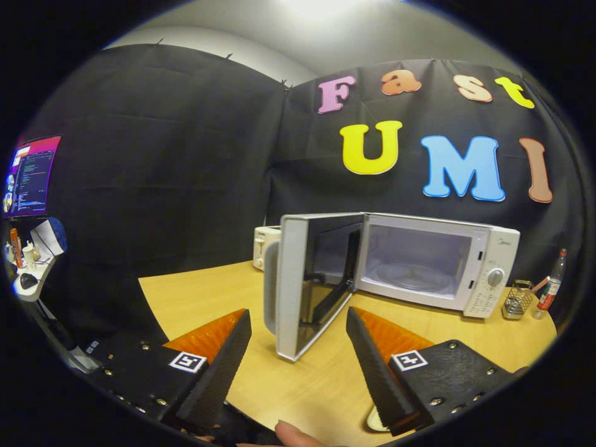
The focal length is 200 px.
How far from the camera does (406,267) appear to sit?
54.6 cm

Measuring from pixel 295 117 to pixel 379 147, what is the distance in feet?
2.00

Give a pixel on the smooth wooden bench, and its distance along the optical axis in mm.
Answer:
(195,298), 409 mm

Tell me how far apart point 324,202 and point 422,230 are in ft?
1.98

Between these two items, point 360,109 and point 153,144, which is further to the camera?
point 360,109

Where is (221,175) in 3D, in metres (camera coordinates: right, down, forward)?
(-0.386, -0.281, 0.952)

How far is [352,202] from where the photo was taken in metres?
0.86

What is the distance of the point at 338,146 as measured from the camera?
3.000 feet

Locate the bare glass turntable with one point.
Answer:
[413, 276]

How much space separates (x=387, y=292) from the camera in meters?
0.44

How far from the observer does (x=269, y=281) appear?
229 mm

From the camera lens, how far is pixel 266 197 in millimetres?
1154

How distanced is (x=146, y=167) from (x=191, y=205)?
12.05 inches

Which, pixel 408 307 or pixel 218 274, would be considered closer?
pixel 408 307

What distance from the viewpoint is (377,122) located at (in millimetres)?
782

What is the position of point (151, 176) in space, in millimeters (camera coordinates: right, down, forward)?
(-641, -244, 704)

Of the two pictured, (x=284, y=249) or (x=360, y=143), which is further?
(x=360, y=143)

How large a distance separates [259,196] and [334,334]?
0.95 m

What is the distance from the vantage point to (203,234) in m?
0.92
